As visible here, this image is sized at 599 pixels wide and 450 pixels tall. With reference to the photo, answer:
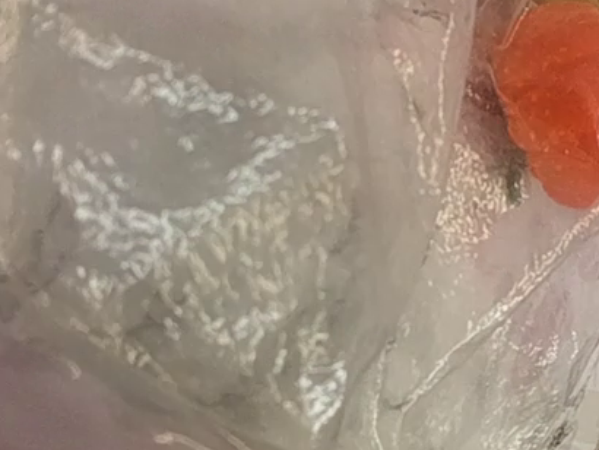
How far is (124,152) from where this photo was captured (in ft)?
0.30

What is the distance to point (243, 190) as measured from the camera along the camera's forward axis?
10.9 centimetres

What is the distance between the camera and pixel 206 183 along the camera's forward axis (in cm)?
10.3

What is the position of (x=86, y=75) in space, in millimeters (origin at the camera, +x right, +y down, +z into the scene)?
(-41, -29, 86)

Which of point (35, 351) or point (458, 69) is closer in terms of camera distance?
point (35, 351)

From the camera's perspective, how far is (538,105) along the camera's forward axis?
0.511ft

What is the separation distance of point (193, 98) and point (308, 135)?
0.03m

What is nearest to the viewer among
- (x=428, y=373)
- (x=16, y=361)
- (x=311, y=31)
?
(x=16, y=361)

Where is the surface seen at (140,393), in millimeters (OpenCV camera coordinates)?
(-32, 34, 92)

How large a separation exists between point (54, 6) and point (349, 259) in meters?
0.09

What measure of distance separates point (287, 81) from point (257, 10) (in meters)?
0.02

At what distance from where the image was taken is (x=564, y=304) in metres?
0.24

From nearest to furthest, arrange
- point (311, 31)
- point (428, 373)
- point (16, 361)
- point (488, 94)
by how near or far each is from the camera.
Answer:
1. point (16, 361)
2. point (311, 31)
3. point (428, 373)
4. point (488, 94)

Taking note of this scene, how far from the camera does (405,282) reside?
147 mm

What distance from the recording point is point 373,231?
0.450 ft

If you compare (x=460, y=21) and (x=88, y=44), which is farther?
(x=460, y=21)

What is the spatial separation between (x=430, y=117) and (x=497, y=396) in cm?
12.0

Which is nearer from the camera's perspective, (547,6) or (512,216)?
(547,6)

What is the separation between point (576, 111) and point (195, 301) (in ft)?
0.45

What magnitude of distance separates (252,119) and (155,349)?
0.181 ft

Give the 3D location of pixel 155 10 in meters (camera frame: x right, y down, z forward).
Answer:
(-0.030, -0.045, 0.095)

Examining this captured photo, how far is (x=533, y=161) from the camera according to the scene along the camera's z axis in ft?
0.54

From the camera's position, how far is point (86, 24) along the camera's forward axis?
0.09 meters
